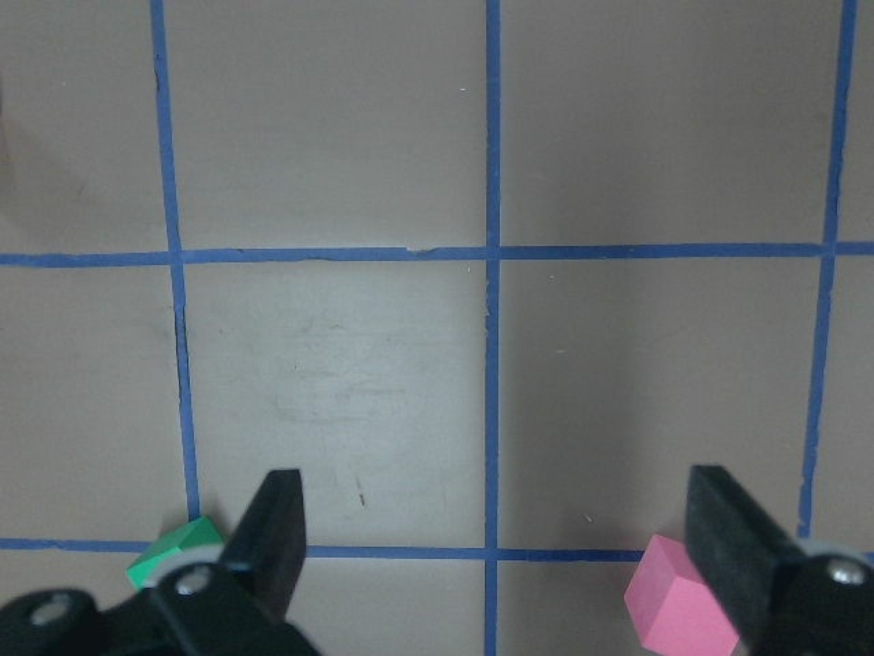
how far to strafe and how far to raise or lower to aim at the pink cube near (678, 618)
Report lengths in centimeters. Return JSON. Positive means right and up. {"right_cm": 14.2, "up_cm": -21.7}
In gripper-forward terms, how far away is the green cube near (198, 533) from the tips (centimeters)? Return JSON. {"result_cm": 30.4}
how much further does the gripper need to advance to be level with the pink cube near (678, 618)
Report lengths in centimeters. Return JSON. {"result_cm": 24.5}
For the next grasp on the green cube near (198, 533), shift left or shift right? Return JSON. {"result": "left"}
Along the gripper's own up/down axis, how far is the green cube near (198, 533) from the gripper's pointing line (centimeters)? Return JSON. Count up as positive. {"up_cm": -19.2}
